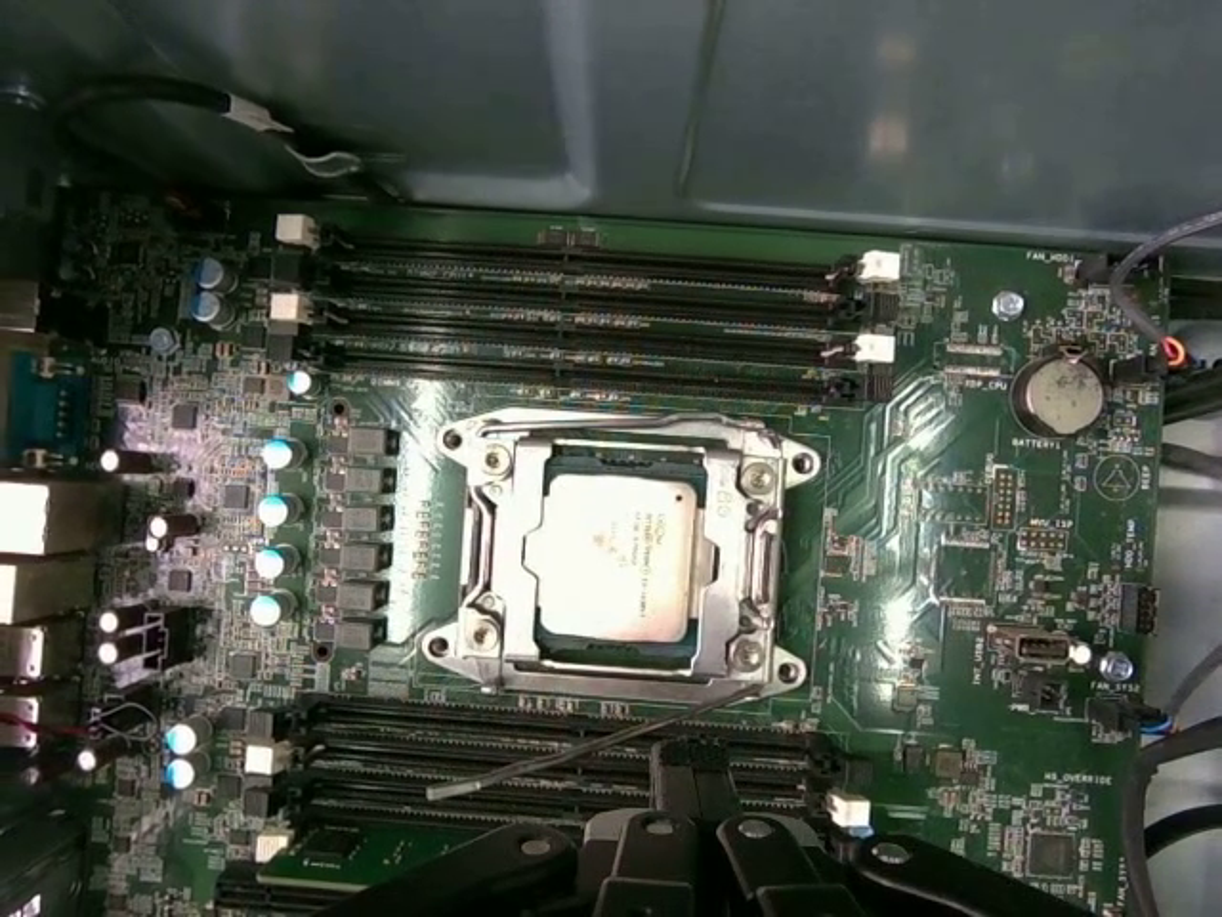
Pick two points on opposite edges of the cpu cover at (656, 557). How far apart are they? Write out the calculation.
Real size: about 8.2 cm
Opposite edges: (463, 545), (777, 566)
Apparent size = sqrt((777 - 463)^2 + (566 - 545)^2) = 315 px
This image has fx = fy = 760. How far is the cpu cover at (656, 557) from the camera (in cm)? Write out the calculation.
Distance from the camera = focal length * real size / apparent size = 760 * 8.2 / 315 = 19.8 cm
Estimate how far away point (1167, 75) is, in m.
0.124
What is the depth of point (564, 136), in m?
0.168
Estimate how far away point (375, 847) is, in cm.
19.2
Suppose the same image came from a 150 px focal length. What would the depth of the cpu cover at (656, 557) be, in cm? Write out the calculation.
Distance from the camera = focal length * real size / apparent size = 150 * 8.2 / 315 = 3.9 cm
